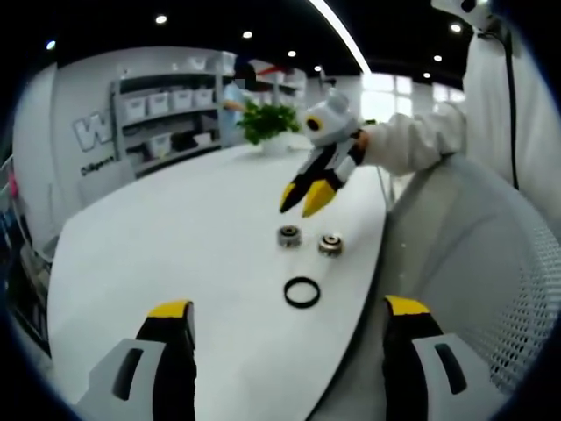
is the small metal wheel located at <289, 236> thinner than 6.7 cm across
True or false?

true

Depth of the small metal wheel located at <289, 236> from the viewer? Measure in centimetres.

I'd estimate 30.4 cm.

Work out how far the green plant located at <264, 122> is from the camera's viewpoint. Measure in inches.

Its depth is about 33.3 in.

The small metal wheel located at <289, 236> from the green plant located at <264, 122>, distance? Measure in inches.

The distance is about 29.3 in.

